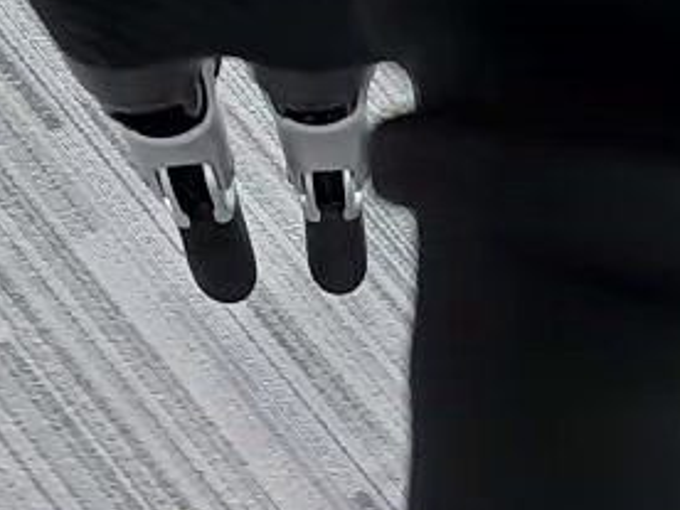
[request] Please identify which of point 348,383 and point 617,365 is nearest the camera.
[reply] Point 617,365
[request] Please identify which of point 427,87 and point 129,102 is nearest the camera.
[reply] Point 427,87
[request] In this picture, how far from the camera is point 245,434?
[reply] 52.9 cm
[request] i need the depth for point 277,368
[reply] 55.4 cm
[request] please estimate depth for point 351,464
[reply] 52.9 cm
